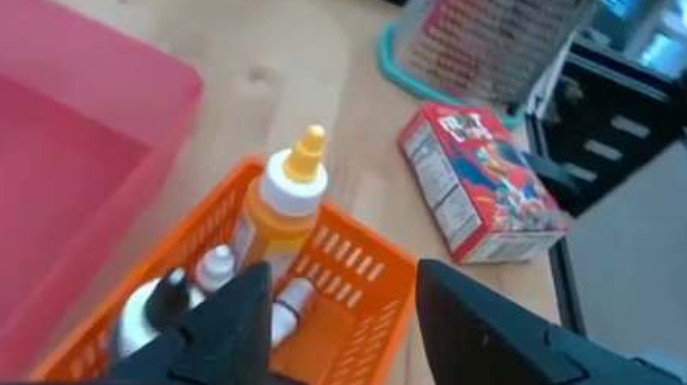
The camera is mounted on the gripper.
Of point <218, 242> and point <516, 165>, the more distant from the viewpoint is point <516, 165>.
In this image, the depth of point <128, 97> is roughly 29.9 cm.
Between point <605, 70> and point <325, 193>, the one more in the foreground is point <325, 193>.
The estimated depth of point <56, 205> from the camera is 26.7 cm.
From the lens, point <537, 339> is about 7.3 cm away.
